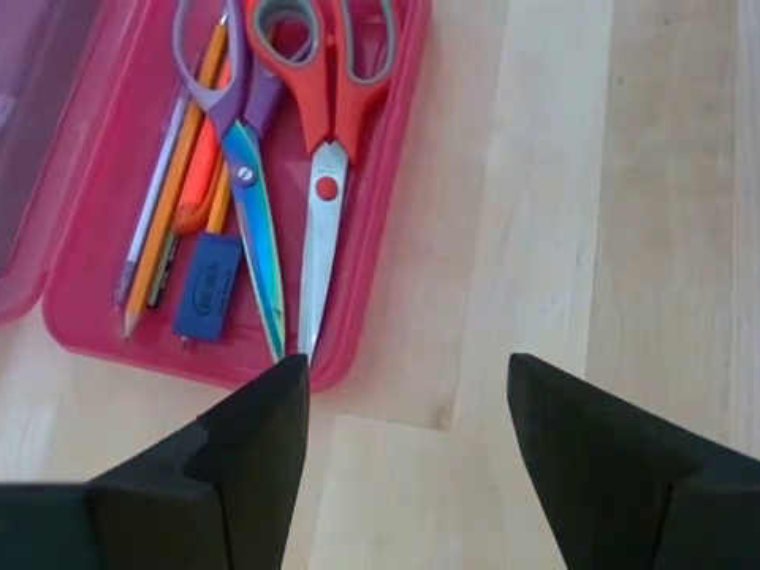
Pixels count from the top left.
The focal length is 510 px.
Q: If a crop mistakenly cut the part of the open pink case at (92, 323) out of the photo, which half was removed, left or right?
A: Left
Q: Assuming grippers parked at each side edge of the image and the closer one picks things up, will the left gripper pick up the blue eraser?
A: Yes
